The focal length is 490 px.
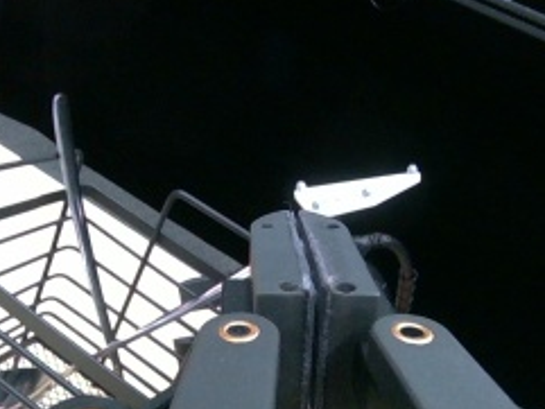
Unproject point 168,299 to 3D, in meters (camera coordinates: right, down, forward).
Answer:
(-0.085, 0.078, 0.396)

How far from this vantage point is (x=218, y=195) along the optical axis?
4.555ft

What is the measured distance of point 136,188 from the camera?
1482 mm

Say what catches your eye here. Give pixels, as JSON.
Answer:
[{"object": "utensil", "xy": [168, 319]}]

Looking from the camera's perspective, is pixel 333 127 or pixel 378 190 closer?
pixel 378 190

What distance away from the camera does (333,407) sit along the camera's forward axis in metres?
0.08

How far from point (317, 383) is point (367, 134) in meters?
1.15

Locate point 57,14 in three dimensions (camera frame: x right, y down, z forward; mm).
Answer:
(-624, -551, 1409)

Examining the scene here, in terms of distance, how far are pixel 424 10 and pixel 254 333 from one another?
3.744 feet

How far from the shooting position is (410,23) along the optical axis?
3.585 feet

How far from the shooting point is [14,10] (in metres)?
1.45

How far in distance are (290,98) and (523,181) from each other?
0.57 m

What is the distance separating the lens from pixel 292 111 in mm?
1246

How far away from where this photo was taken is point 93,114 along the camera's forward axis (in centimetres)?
146.0

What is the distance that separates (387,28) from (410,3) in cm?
6.6

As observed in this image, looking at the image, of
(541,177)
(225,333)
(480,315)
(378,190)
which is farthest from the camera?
(480,315)

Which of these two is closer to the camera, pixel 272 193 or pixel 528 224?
pixel 528 224

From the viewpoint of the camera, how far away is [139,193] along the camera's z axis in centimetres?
148.5
